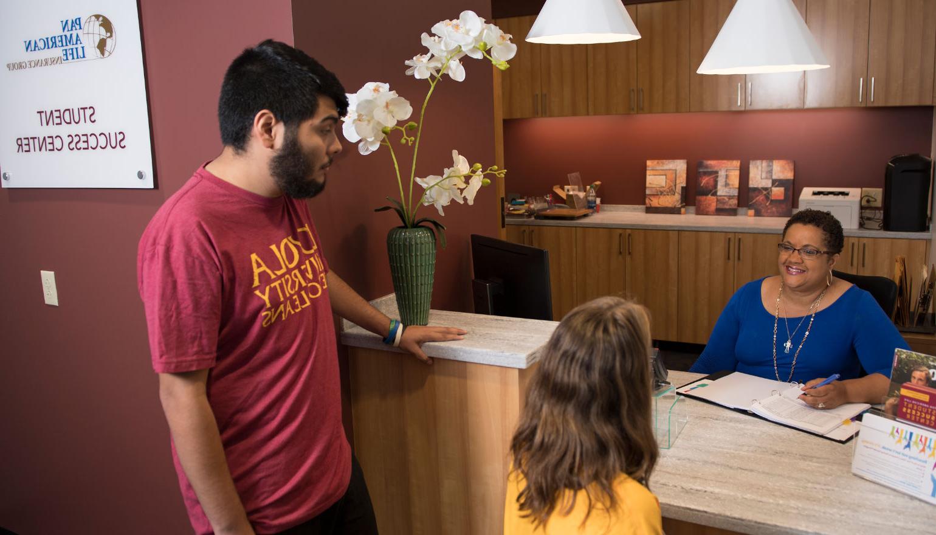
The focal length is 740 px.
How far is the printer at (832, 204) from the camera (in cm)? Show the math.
Opposite edges: (798, 206), (860, 209)
True size ≈ 40.1 cm
Apparent size = sqrt((860 - 798)^2 + (209 - 206)^2) = 62 px
Depth = focal length * true size / apparent size = 740 * 40.1 / 62 = 478.6 cm
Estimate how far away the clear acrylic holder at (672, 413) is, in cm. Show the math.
Opposite edges: (665, 385), (670, 448)
True size ≈ 16.3 cm
Apparent size = sqrt((670 - 665)^2 + (448 - 385)^2) = 63 px
Depth = focal length * true size / apparent size = 740 * 16.3 / 63 = 191.5 cm
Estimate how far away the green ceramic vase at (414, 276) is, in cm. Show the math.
Opposite edges: (410, 227), (414, 325)
True size ≈ 26.7 cm
Apparent size = sqrt((414 - 410)^2 + (325 - 227)^2) = 98 px
Depth = focal length * true size / apparent size = 740 * 26.7 / 98 = 201.6 cm
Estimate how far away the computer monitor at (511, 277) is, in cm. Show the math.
Opposite edges: (511, 242), (511, 317)
True size ≈ 24.6 cm
Apparent size = 317 - 242 = 75 px
Depth = focal length * true size / apparent size = 740 * 24.6 / 75 = 242.7 cm
